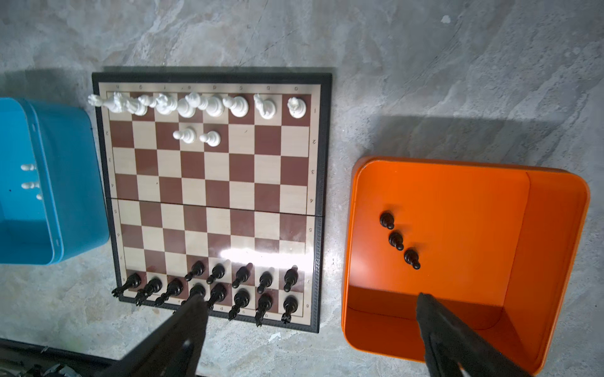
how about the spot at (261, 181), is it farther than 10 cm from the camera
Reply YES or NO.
YES

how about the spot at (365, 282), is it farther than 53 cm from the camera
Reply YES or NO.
NO

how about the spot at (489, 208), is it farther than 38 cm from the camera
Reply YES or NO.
NO

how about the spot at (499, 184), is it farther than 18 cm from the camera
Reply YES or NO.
YES

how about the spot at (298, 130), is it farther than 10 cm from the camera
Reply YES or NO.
YES

